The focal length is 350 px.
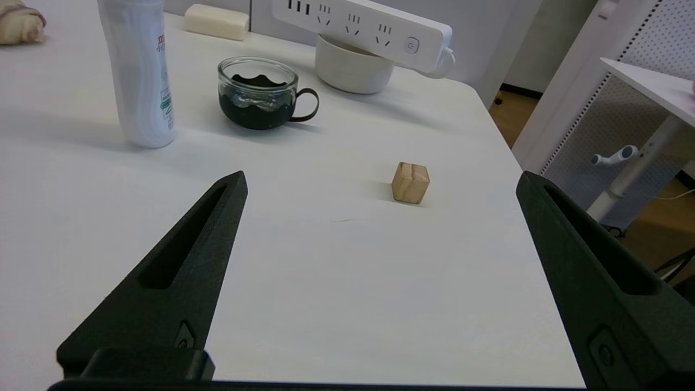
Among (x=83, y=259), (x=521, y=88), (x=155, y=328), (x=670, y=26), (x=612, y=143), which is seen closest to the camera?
(x=155, y=328)

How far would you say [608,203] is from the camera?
120.6cm

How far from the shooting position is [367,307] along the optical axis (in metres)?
0.226

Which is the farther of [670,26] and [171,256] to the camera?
[670,26]

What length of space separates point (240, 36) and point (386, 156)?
346 millimetres

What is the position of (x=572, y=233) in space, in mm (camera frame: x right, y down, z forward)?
(58, 9, 92)

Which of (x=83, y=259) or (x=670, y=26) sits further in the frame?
(x=670, y=26)

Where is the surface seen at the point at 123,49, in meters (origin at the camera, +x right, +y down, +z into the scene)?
(-0.158, -0.105, 0.244)

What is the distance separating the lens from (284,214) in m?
0.274

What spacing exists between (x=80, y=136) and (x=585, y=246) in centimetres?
35.5

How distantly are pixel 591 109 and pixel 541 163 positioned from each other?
1.013 ft

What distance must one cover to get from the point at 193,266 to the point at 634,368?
0.096 metres

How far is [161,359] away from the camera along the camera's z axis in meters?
0.061

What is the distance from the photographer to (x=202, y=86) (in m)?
0.413

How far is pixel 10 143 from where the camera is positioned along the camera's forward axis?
0.266 m

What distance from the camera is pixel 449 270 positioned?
26.8 cm

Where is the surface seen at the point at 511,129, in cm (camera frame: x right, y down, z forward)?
(115.2, -50.4, 251.5)

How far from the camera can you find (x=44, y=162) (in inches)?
10.18

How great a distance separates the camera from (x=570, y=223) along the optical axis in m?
0.098

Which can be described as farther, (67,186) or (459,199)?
(459,199)

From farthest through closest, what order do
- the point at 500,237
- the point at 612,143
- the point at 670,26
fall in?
the point at 612,143 → the point at 670,26 → the point at 500,237

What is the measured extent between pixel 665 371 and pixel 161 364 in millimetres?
90

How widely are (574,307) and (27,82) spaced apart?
1.512 feet
